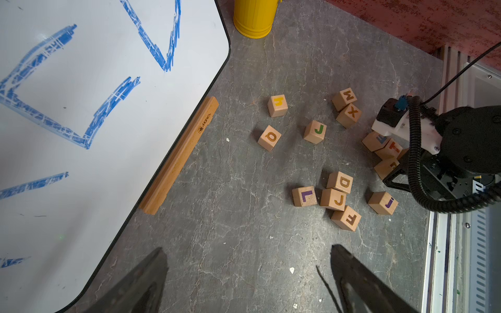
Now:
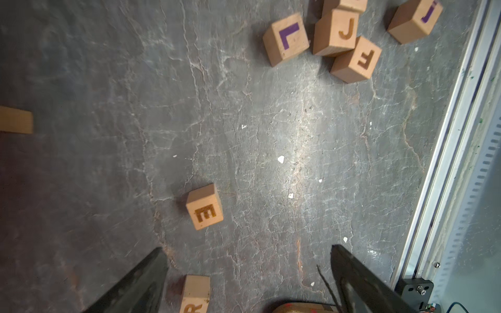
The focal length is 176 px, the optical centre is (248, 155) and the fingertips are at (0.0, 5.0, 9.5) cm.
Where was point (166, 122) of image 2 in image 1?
[227, 220]
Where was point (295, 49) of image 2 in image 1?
[309, 203]
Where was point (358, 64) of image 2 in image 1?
[346, 220]
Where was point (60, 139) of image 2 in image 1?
[170, 213]
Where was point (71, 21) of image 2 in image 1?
[205, 161]
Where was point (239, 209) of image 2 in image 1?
[253, 303]
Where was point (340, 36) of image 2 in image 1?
[335, 202]
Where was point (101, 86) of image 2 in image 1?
[203, 192]
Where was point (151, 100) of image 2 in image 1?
[224, 205]
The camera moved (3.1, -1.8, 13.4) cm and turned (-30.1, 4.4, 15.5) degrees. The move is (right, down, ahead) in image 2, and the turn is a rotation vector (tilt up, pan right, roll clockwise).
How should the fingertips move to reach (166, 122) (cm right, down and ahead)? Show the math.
In image 1: (227, 220)
Lens distortion: small
With the camera's turn undone = (227, 220) rotated by (30.1, -4.4, -15.5) degrees = (220, 131)
Disparity in x = 220 - 166 = 54 px
Pixels from centre = 220 - 248 = -28 px
Depth = (focal length * move right - pixels from centre * move ahead) / disparity = (176 * 3.1 - (-28) * 13.4) / 54 = (545.6 - (-375.2)) / 54 = 920.8 / 54 = 17.1 cm
Right of the camera ≈ -8.0 cm
Down from the camera ≈ -3.0 cm
From the fingertips = (right, down, depth) - fingertips = (-8.0, -3.0, 17.1) - (0.0, 5.0, 9.5) = (-8.0, -8.0, 7.6) cm
Between the fingers? no
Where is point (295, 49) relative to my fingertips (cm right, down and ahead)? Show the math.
In image 1: (309, 203)
Lens distortion: small, but non-square pixels can throw off triangulation
Depth by eye ≈ 16.3 cm
Right of the camera ≈ 4.3 cm
Down from the camera ≈ -9.2 cm
From the fingertips = (right, down, depth) - fingertips = (4.3, -9.2, 16.3) - (0.0, 5.0, 9.5) = (4.3, -14.2, 6.8) cm
Between the fingers? no
